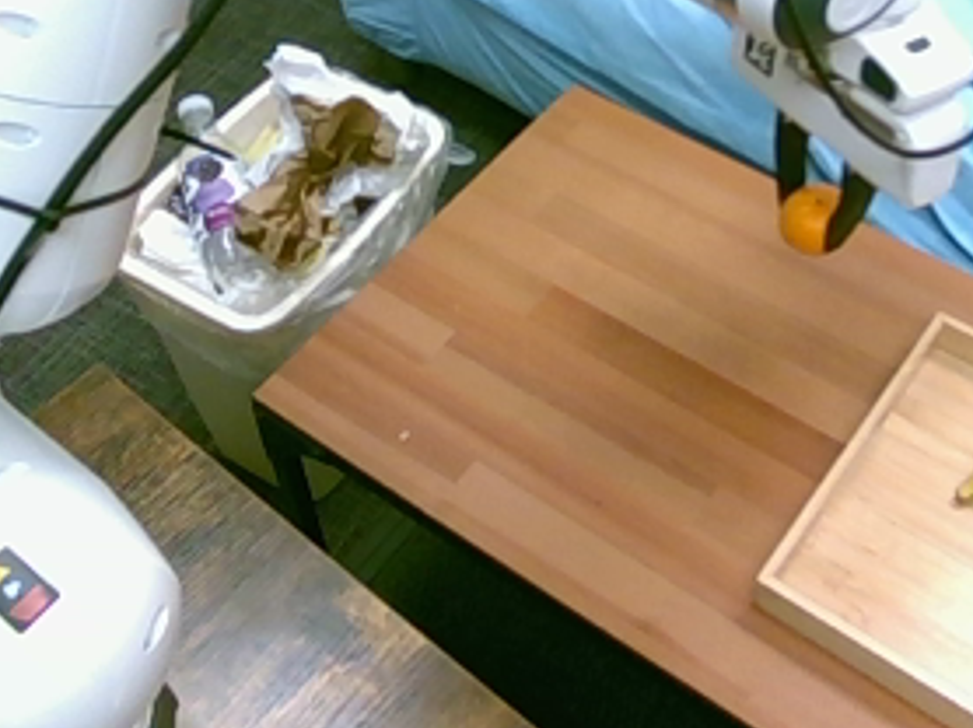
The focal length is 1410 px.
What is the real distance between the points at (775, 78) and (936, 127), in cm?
14.8
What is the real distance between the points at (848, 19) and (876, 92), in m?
0.105
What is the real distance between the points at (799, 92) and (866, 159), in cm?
7.2
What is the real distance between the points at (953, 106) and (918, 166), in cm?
4.4
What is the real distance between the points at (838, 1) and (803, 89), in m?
0.200
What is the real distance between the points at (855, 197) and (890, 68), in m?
0.141
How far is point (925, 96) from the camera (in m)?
0.883
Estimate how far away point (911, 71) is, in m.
0.885
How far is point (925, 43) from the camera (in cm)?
89.9
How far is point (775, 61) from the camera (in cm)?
100.8
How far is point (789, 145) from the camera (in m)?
1.043
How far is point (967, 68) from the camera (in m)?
0.897
